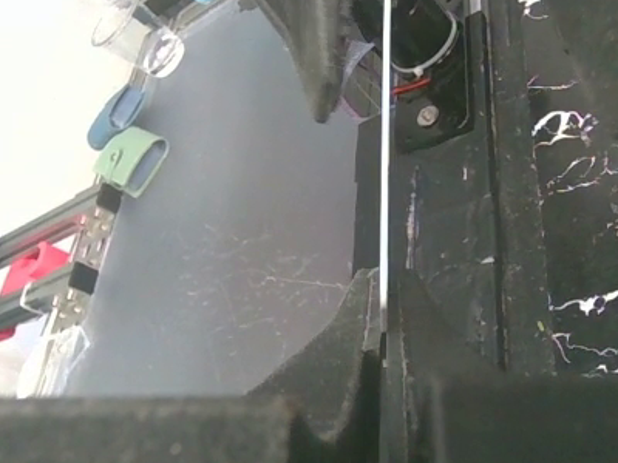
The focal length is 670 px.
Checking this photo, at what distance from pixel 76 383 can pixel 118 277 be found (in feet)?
0.385

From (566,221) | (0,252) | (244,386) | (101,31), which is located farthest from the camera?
(0,252)

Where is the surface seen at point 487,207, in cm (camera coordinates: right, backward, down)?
(12.3, -44.9, -1.6)

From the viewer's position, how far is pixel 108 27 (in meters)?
0.894

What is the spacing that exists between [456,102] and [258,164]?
23.5 centimetres

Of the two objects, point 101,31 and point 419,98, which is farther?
point 101,31

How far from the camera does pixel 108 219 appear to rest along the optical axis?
2.794 ft

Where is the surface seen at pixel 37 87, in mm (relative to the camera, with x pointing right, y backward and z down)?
(-892, -2333, -485)

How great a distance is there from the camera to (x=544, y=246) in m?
0.402

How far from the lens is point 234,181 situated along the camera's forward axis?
0.692 m

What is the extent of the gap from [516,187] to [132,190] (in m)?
0.523

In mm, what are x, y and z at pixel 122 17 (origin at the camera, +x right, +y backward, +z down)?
(-237, -886, -277)

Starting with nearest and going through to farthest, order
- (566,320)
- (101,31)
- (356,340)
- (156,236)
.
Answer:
(356,340), (566,320), (156,236), (101,31)

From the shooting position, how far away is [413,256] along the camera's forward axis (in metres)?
0.474

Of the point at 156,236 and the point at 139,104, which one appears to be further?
the point at 139,104

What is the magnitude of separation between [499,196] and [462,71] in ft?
0.426

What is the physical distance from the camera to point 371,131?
22.51 inches

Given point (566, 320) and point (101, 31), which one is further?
point (101, 31)

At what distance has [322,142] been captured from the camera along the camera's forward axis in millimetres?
615

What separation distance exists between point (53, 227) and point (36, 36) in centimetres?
175.9

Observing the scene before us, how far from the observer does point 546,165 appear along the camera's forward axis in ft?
1.401

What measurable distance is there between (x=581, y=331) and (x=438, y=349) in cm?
30.3

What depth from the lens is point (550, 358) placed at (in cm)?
36.9
